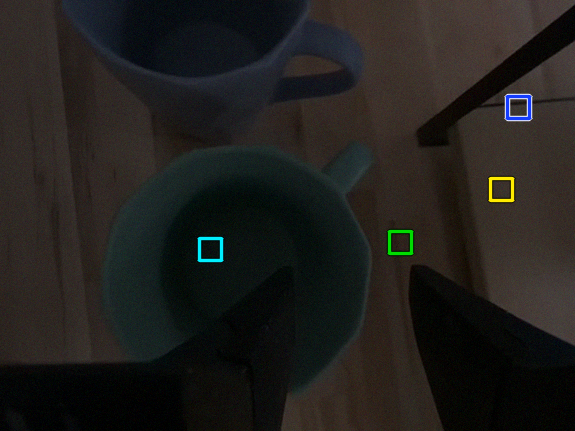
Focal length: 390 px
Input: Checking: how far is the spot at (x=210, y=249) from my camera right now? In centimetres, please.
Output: 20.7 centimeters
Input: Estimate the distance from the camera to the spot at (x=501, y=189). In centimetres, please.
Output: 20.0 centimeters
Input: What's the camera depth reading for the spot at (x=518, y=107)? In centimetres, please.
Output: 20.5 centimeters
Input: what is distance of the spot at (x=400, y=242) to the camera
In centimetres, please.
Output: 23.8 centimeters
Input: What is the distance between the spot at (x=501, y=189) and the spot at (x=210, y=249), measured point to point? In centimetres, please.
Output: 15.9 centimeters
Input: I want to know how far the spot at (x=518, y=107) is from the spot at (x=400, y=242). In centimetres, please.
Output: 10.2 centimeters
